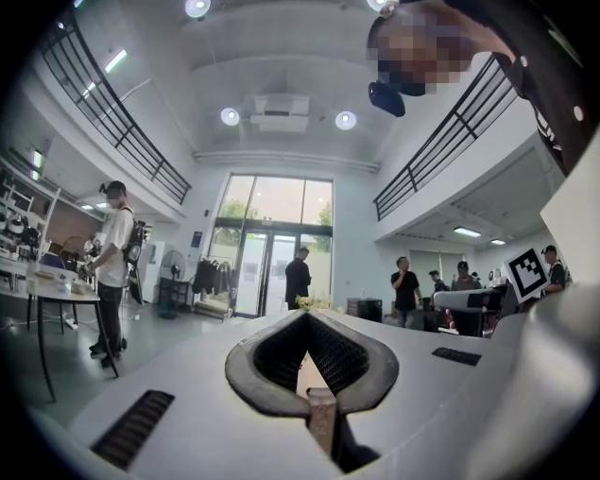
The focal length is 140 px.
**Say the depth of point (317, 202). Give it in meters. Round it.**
4.1 m.

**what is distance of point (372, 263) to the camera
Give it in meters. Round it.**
3.4 m.

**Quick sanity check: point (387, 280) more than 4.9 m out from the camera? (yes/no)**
No.

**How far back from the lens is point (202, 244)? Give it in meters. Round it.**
3.3 m.

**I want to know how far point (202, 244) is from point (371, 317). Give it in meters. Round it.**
4.2 m.

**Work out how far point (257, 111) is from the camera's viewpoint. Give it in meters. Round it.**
2.8 m.

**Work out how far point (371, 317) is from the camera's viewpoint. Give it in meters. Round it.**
2.4 m.

